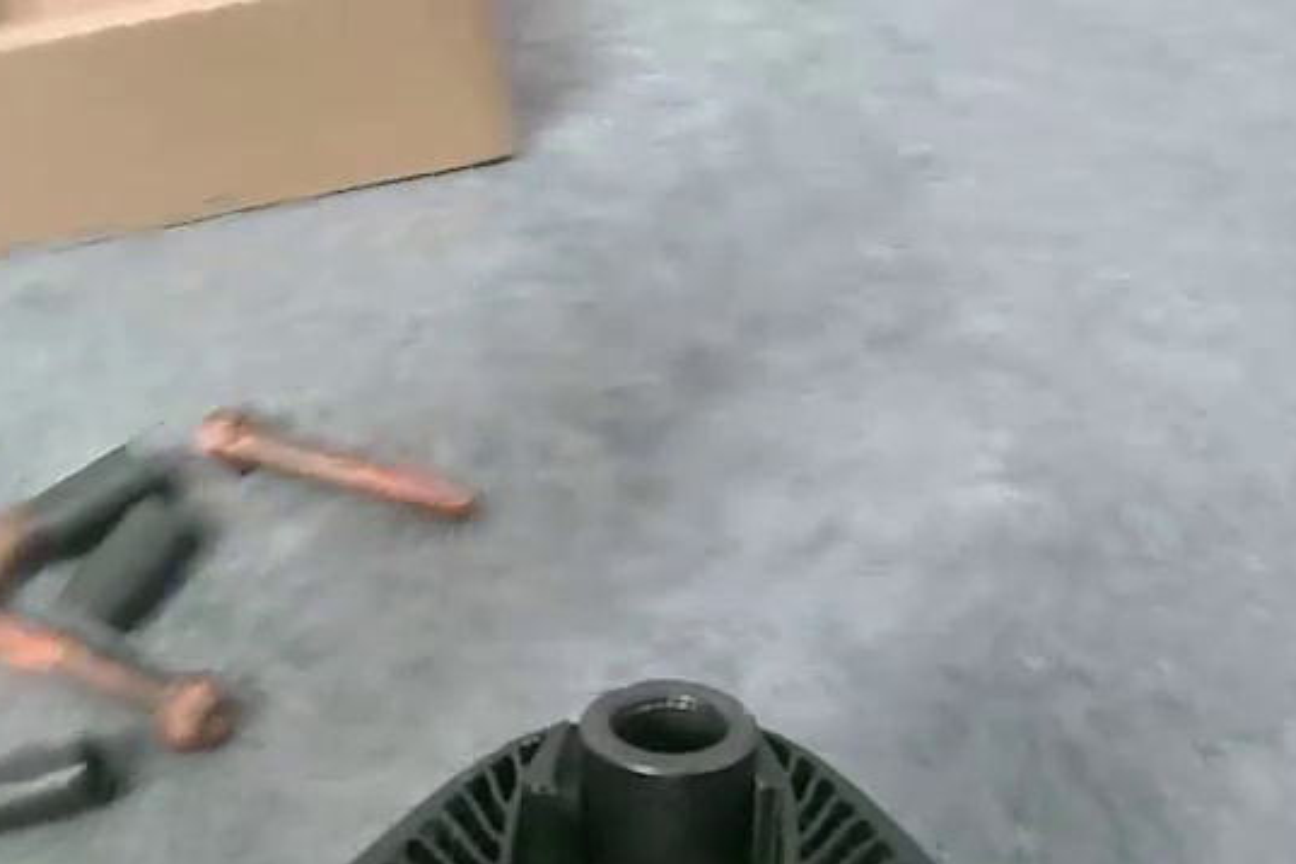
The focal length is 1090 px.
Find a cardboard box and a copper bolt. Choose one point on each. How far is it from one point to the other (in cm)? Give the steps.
Cardboard box: pixel (90, 119), depth ≈ 30.3 cm
Copper bolt: pixel (230, 435), depth ≈ 28.9 cm
Difference in the image plane ≈ 10.1 cm
Depth difference = 30.3 − 28.9 = 1.4 cm
Straight-line distance = √(difference in the image plane² + depth difference²) = √(10.1² + 1.4²) = 10.2 cm
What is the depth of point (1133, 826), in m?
0.25
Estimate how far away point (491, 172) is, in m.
0.35
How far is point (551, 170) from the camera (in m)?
0.35
